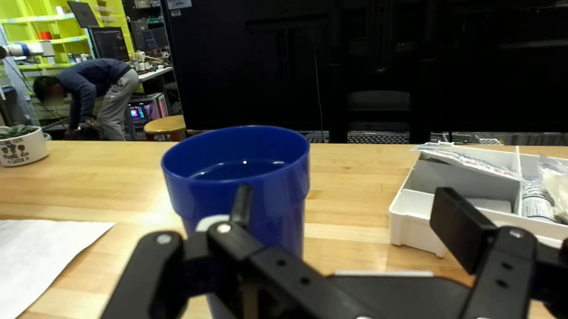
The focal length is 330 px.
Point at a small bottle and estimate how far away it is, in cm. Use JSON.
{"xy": [536, 206], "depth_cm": 31.5}
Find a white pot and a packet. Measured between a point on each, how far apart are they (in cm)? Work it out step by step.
White pot: pixel (22, 151), depth ≈ 63.4 cm
Packet: pixel (470, 163), depth ≈ 33.4 cm
Gap across the image ≈ 70.2 cm
Depth gap = 63.4 - 33.4 = 30.0 cm
Distance = sqrt(gap across the image^2 + depth gap^2) = sqrt(70.2^2 + 30.0^2) = 76.3 cm
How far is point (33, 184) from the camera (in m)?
0.55
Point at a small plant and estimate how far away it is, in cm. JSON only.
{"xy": [17, 131], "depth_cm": 65.2}
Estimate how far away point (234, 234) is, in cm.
11.0
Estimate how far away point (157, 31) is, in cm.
503.2
